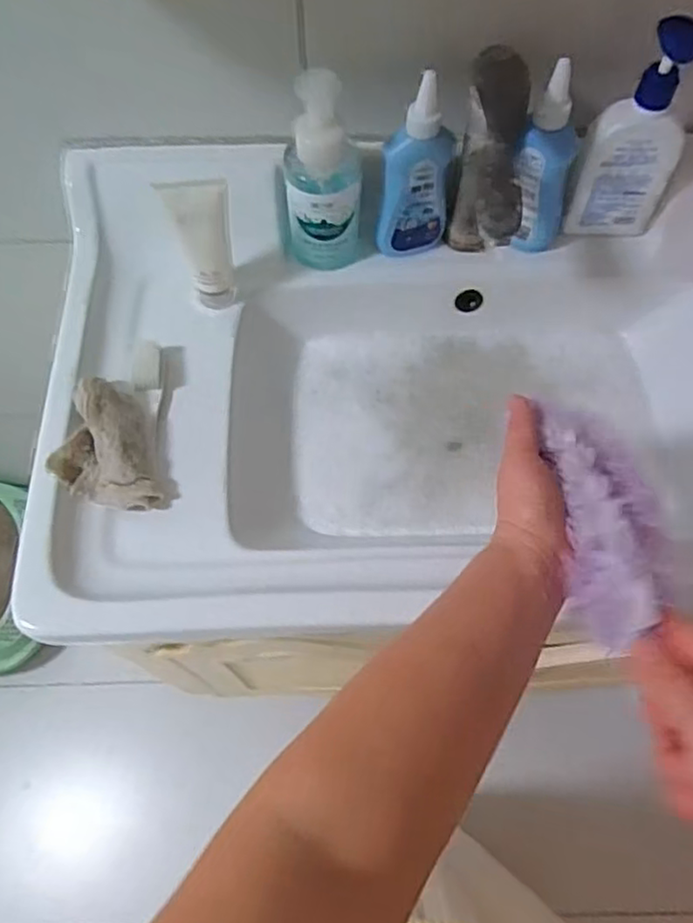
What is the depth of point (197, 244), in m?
0.592
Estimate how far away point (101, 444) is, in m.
0.557
